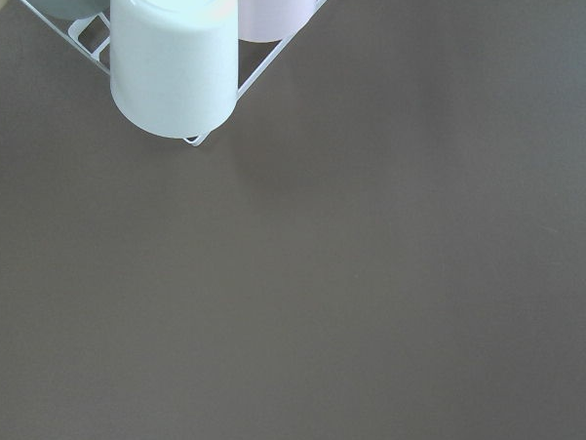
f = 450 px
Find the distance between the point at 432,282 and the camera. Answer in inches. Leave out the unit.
15

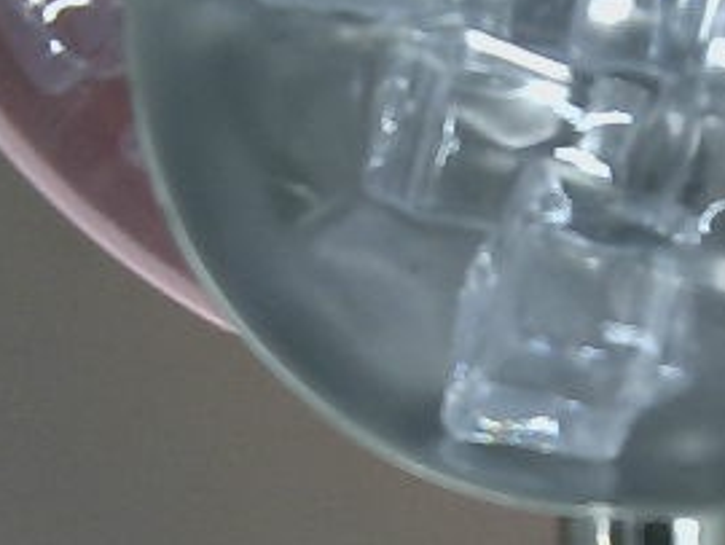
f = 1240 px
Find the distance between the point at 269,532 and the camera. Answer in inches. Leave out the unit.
10

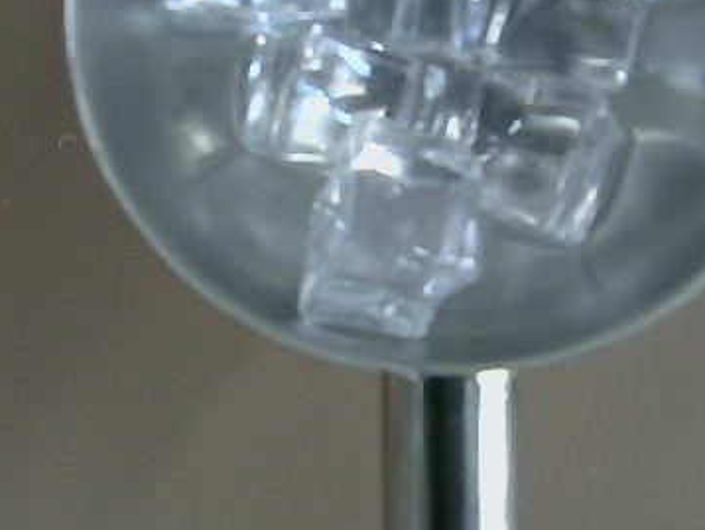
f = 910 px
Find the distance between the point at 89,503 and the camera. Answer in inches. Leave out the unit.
12

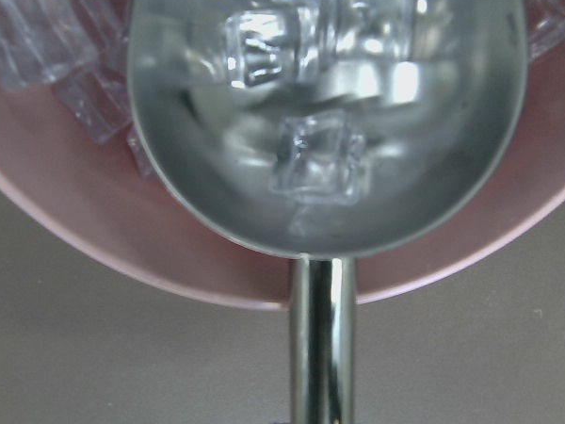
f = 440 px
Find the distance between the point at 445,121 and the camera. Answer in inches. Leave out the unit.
5

